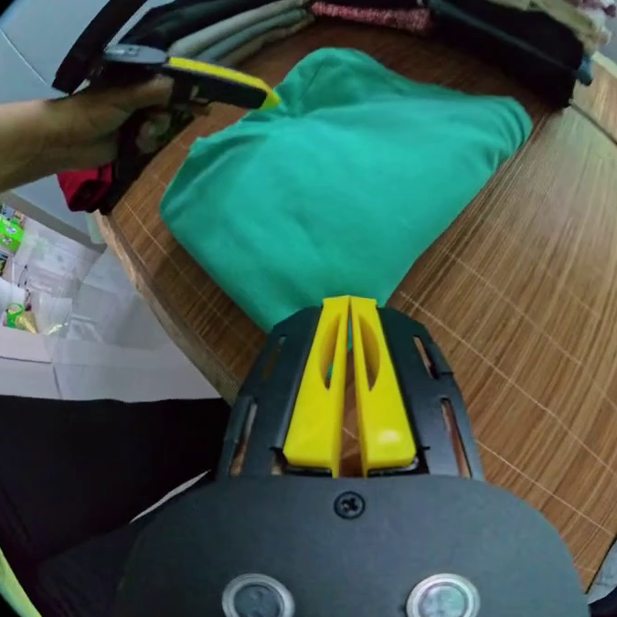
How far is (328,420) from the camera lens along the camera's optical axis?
0.068 meters

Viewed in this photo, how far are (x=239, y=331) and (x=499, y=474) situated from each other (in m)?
0.303

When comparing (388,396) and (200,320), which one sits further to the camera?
(200,320)

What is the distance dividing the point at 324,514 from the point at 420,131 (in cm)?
28.0

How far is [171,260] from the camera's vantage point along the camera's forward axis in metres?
0.307

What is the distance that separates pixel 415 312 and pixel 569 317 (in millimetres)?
180

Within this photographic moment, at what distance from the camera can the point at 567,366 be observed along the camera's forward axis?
0.168m

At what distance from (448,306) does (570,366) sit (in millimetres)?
159

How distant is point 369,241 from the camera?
18.4 cm

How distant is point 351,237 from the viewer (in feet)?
0.611

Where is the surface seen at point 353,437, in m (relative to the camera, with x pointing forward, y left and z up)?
(0.206, -0.036, -0.114)

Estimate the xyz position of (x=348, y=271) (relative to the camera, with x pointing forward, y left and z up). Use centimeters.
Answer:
(18.5, -2.9, 2.8)

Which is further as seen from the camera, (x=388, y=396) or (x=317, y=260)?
(x=317, y=260)

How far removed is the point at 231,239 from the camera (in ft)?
0.697

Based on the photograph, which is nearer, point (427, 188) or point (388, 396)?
point (388, 396)

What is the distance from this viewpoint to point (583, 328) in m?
0.168

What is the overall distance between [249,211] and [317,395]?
0.604 feet

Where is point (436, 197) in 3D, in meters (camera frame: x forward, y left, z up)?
(0.182, -0.103, 0.093)

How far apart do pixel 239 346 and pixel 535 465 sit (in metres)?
0.333

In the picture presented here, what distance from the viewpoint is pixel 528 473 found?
0.516 feet

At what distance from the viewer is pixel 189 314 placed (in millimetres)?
283
